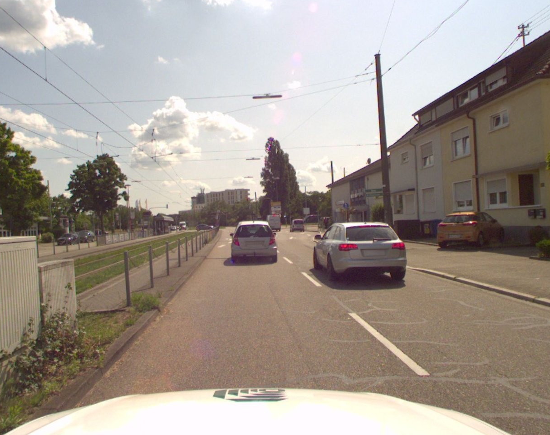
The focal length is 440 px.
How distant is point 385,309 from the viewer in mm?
7537

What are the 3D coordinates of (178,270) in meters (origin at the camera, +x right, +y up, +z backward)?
(-2.95, -1.56, -13.00)

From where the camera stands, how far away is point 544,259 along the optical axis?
13.8 meters

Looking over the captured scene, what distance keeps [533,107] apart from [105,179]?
2400 inches

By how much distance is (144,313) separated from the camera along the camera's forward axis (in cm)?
671

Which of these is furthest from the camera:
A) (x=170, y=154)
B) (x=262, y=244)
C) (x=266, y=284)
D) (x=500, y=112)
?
(x=170, y=154)

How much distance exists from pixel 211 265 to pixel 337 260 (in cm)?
632

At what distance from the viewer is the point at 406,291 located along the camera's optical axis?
9.49 m

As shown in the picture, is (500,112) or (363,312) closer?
(363,312)

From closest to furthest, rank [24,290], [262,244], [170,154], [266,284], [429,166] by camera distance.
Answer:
[24,290] < [266,284] < [262,244] < [170,154] < [429,166]

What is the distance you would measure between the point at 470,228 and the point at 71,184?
64.0 m

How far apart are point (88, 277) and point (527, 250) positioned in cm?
1608

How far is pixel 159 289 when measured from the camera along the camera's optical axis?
8.55 m

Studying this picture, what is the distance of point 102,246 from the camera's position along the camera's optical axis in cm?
3219

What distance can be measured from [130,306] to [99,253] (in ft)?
67.8

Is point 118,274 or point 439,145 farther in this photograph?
point 439,145

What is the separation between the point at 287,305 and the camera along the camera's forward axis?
7.93 m

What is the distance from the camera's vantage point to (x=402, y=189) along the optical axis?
3383cm

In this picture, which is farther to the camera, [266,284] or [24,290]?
[266,284]

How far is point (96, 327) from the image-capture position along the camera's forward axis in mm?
5463

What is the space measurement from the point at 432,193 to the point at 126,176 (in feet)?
189

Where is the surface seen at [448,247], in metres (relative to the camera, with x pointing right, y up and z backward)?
(7.45, -1.33, -19.79)

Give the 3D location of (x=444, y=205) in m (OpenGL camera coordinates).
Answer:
(10.06, 0.70, -27.32)
